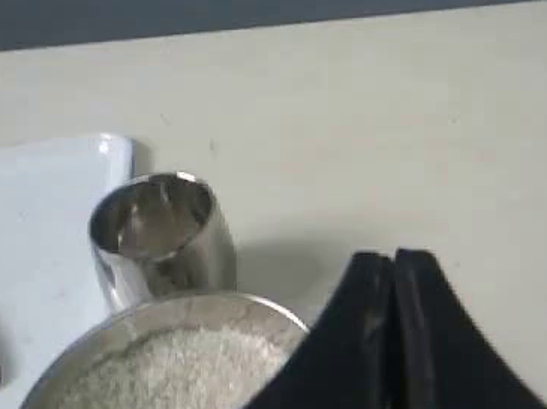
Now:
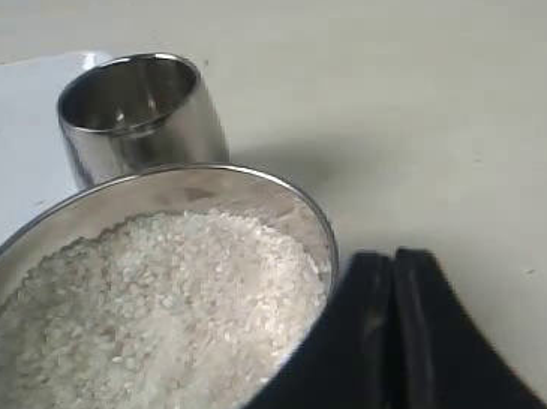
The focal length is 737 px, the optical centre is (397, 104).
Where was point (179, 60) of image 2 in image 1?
[196, 181]
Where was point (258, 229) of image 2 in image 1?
[265, 349]
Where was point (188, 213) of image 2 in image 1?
[203, 329]
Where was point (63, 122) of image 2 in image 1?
[94, 243]
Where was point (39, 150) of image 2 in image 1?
[62, 237]
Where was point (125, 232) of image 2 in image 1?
[148, 348]
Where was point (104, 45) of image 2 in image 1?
[117, 127]
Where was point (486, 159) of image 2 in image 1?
[465, 263]
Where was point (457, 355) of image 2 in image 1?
on the gripper
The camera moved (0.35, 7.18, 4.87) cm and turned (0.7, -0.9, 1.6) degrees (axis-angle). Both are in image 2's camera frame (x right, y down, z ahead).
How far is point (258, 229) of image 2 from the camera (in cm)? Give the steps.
Match in image 1: (265, 349)
Lens distortion: small
Without the rotation = (265, 349) rotated by (-0.7, 0.9, -1.6) degrees = (283, 362)
Shift in y = 362 − 229 = 133 px
Pixels from centre = 362 − 104 = 258 px
Depth = (focal length × move down − pixels from centre × move ahead) / shift = (737 × 7.18 − 258 × 4.87) / 133 = (5291.66 − 1256.46) / 133 = 4035.2 / 133 = 30.3 cm
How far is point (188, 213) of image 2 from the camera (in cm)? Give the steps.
Match in image 1: (203, 329)
Lens distortion: small
Without the rotation = (203, 329) rotated by (-0.7, 0.9, -1.6) degrees = (221, 343)
Shift in y = 343 − 213 = 130 px
Pixels from centre = 343 − 104 = 239 px
Depth = (focal length × move down − pixels from centre × move ahead) / shift = (737 × 7.18 − 239 × 4.87) / 130 = (5291.66 − 1163.93) / 130 = 4127.73 / 130 = 31.8 cm
